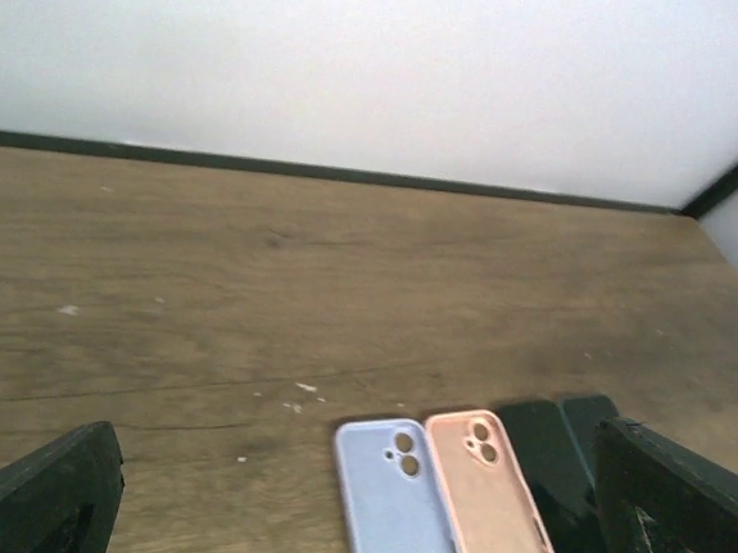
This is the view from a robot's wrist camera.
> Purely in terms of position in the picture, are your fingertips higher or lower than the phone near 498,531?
higher
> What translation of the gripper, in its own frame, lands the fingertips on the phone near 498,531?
right by 11.0 cm, down by 26.7 cm, forward by 18.5 cm
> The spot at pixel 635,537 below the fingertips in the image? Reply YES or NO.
YES
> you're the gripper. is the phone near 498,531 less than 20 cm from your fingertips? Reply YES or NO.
NO
